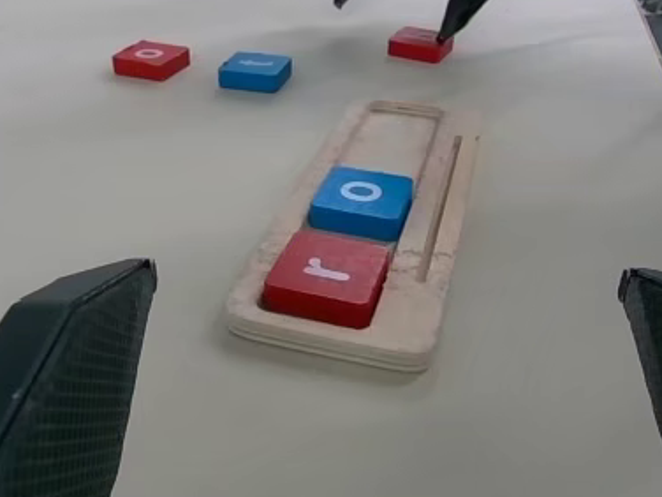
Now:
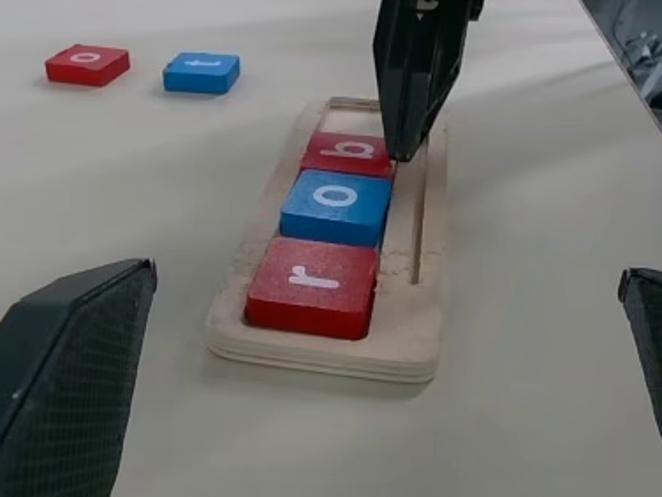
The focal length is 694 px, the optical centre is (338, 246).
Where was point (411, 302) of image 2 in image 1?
[414, 297]
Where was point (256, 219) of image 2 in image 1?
[283, 212]
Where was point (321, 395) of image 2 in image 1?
[322, 377]
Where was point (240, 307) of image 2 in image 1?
[258, 292]
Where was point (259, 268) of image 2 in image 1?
[280, 258]
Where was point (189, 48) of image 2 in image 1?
[245, 48]
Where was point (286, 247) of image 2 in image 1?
[306, 240]
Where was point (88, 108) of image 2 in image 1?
[147, 101]
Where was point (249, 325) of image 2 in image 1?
[265, 309]
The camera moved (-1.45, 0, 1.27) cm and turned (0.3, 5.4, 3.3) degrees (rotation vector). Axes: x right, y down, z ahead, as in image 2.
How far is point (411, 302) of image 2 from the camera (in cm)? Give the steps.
Same point in image 1: (414, 297)
Lens distortion: small
With the camera's turn undone = (414, 297) rotated by (-0.3, -5.4, -3.3) degrees = (351, 298)
Parallax in x = 351 - 411 = -60 px
Pixels from centre = 351 - 338 = 13 px
Depth = (focal length × move right - pixels from centre × move ahead) / parallax = (694 × (-1.45) - 13 × 1.27) / (-60) = (-1006.3 - 16.51) / (-60) = -1022.81 / (-60) = 17.0 cm
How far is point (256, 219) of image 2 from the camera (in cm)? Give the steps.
Same point in image 1: (283, 212)
Lens distortion: small
With the camera's turn undone = (283, 212) rotated by (-0.3, -5.4, -3.3) degrees = (215, 220)
Parallax in x = 215 - 256 = -41 px
Pixels from centre = 215 - 338 = -123 px
Depth = (focal length × move right - pixels from centre × move ahead) / parallax = (694 × (-1.45) - (-123) × 1.27) / (-41) = (-1006.3 - (-156.21)) / (-41) = -850.09 / (-41) = 20.7 cm
